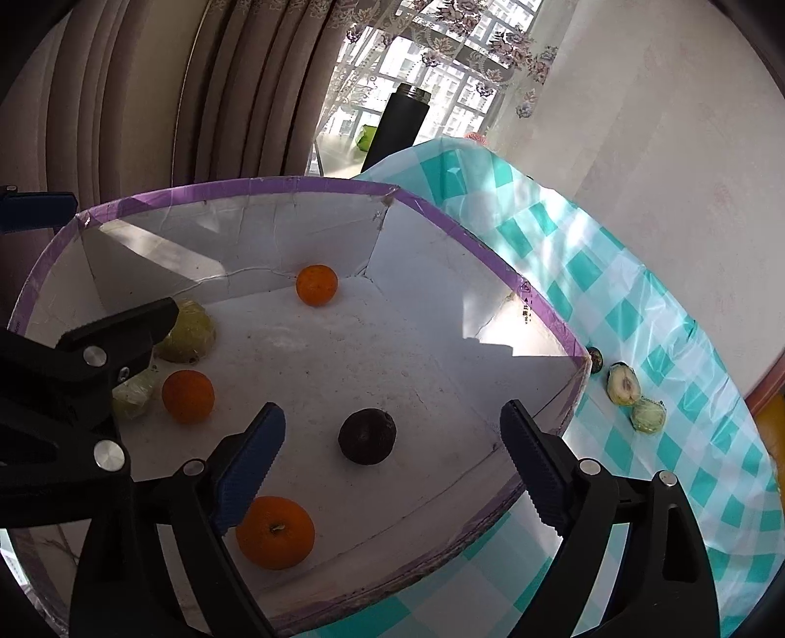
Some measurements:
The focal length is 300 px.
<question>Before I pick it up, is the dark fruit wider than 8.7cm? Return a boolean.</question>
<answer>False</answer>
<question>From the camera, how far is the dark fruit in centimetres?</question>
<answer>18.4cm</answer>
